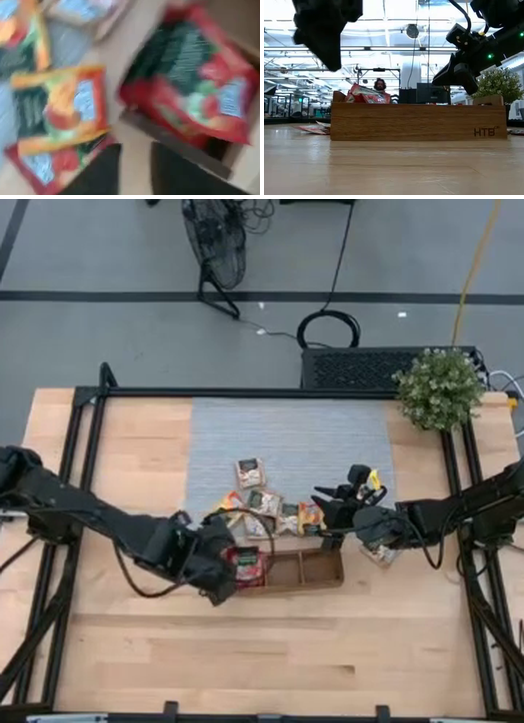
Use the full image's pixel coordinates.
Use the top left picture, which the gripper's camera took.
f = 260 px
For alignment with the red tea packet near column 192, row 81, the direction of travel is right.
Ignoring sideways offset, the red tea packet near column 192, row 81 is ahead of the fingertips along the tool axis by 0.045 meters.
